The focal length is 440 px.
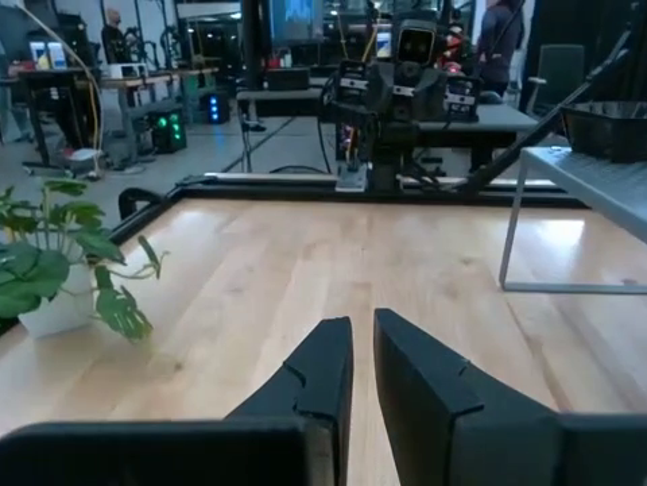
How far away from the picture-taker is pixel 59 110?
369.7 cm

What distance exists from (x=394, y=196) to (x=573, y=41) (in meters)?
4.85

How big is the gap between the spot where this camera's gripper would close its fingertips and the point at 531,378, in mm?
300

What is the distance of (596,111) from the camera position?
416 millimetres

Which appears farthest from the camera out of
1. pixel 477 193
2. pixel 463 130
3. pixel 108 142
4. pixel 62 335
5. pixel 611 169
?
pixel 108 142

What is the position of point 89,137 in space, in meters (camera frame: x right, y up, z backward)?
(-2.127, 0.961, -3.915)

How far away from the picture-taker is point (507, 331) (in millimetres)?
408

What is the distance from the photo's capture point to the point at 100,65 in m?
3.78

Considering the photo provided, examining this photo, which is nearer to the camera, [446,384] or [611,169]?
[446,384]

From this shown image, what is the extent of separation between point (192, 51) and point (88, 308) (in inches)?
168.75

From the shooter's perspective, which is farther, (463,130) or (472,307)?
(463,130)

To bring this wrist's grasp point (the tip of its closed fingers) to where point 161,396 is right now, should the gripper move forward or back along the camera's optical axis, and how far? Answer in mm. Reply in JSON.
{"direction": "forward", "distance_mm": 223}

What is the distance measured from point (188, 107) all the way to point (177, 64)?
0.42 m

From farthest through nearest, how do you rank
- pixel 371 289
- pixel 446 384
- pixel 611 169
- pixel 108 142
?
1. pixel 108 142
2. pixel 371 289
3. pixel 611 169
4. pixel 446 384

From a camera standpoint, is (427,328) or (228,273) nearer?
(427,328)

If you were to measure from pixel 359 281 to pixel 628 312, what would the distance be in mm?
273

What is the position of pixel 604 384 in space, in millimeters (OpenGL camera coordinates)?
(220, -111, -342)

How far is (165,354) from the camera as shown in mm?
381

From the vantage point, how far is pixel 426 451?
0.07 meters

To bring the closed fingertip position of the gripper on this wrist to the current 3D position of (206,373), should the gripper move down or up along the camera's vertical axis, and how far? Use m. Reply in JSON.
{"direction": "down", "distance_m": 0.087}

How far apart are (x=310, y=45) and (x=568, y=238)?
931mm

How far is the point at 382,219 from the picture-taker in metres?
0.69

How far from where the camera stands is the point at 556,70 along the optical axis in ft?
15.14

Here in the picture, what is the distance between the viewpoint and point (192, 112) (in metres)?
4.39

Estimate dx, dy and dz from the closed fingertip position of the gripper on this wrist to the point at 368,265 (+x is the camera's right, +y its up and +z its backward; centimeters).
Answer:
(4.7, -0.7, -43.2)

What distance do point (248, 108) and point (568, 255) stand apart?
0.94 meters

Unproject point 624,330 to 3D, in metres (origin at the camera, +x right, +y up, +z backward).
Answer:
(0.282, -0.082, -0.409)
